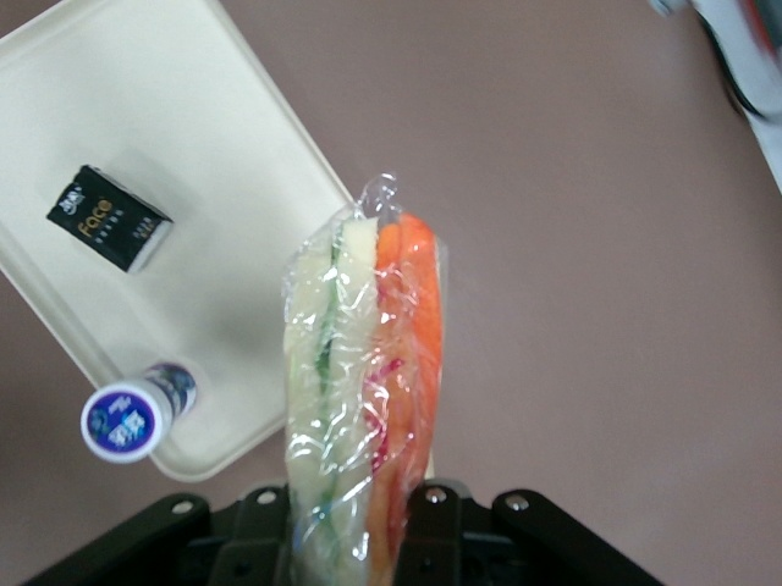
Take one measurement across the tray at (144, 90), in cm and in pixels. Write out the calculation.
Real span ≈ 27.0 cm
Opposite edges: (33, 307), (300, 126)
Span in the image = √((300 − 33)² + (307 − 126)²) = 323 px
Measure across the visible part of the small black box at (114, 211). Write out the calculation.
Real span ≈ 5.1 cm
Opposite edges: (91, 247), (128, 192)
Span in the image = √((128 − 91)² + (247 − 192)²) = 66 px
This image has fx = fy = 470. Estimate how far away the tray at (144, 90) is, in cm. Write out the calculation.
Distance = focal length × real span / span in the image = 470 × 27.0 / 323 = 39.3 cm
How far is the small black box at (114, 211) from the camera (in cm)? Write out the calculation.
Distance = focal length × real span / span in the image = 470 × 5.1 / 66 = 36.3 cm
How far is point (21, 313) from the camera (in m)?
0.389
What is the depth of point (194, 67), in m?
0.393
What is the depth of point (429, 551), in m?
0.082
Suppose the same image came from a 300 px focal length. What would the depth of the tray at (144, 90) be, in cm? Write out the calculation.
Distance = focal length × real span / span in the image = 300 × 27.0 / 323 = 25.1 cm
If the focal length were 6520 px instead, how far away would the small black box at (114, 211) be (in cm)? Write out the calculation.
Distance = focal length × real span / span in the image = 6520 × 5.1 / 66 = 503.8 cm
